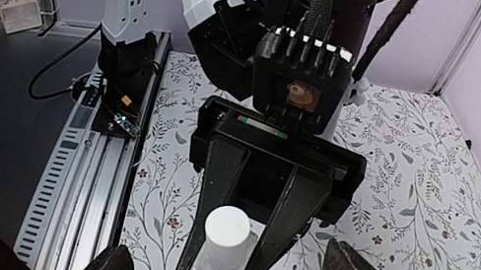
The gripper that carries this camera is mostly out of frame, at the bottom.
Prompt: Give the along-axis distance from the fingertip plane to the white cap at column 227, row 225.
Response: 15 mm

